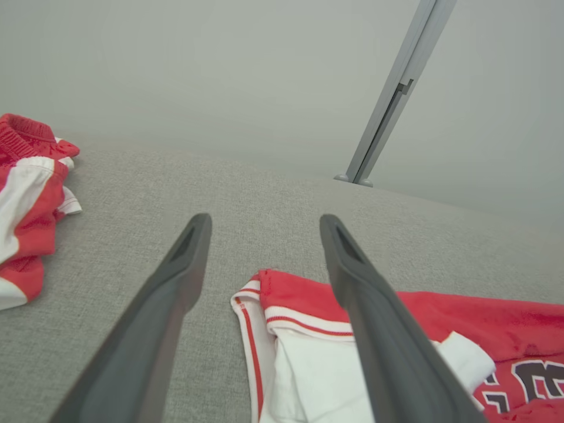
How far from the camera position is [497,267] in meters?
0.353

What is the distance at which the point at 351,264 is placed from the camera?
0.082 m

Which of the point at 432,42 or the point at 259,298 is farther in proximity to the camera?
the point at 432,42

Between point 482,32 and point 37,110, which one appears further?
point 37,110

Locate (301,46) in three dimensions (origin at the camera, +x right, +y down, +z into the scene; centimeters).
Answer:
(4.0, -34.5, 59.2)

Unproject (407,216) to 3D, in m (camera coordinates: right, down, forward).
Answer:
(0.174, 0.007, 0.406)

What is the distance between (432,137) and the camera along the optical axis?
0.712 metres

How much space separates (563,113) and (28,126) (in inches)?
40.15

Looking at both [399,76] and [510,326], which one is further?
[399,76]

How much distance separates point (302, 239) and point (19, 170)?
246 mm

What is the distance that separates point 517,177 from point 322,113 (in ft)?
1.842

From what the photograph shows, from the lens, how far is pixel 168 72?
61.8 cm

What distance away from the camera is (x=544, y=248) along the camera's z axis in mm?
437

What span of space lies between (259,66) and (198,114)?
183 mm

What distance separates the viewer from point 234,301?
0.226m

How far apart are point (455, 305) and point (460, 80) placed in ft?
1.922

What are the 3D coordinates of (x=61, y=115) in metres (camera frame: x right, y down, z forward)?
(-0.539, -0.235, 0.673)

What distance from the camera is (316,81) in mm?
633

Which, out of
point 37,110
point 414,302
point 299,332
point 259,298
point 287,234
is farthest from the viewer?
point 37,110

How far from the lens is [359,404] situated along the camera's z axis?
0.175 metres

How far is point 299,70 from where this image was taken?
619 mm

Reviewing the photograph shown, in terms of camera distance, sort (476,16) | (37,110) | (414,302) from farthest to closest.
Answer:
(37,110) → (476,16) → (414,302)

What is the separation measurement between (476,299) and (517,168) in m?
0.681
